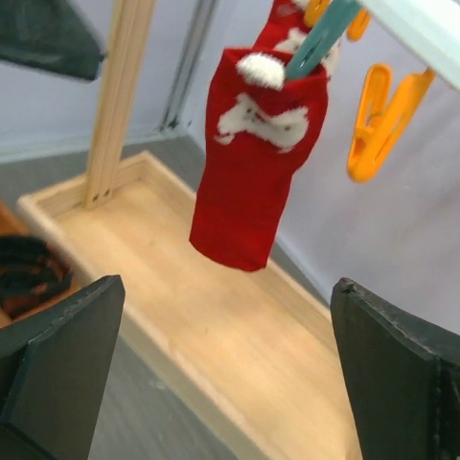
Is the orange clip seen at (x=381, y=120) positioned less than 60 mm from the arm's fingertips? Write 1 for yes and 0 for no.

0

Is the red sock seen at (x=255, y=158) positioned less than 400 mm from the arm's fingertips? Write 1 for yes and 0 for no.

1

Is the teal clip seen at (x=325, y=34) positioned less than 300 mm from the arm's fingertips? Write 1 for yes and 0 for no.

1

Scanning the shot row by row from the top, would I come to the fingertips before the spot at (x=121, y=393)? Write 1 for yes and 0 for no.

1

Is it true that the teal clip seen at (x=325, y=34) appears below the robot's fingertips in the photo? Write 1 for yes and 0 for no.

0

